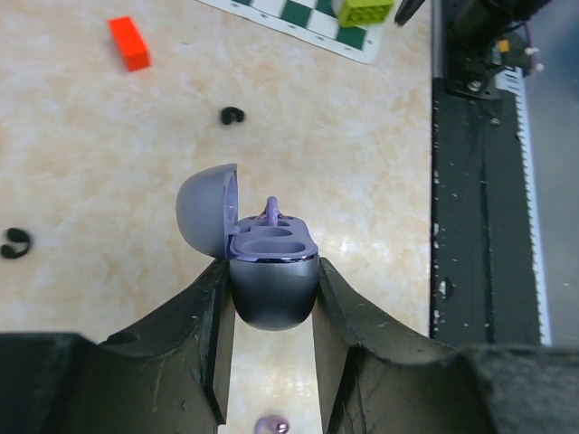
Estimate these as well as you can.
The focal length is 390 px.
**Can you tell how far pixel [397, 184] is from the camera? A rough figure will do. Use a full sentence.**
The distance between the lens and pixel [397, 184] is 437 millimeters.

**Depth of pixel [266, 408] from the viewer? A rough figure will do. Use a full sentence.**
The camera's distance to pixel [266, 408] comes out to 329 millimeters.

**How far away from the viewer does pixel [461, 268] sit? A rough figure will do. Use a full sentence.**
The photo places pixel [461, 268] at a depth of 416 millimeters.

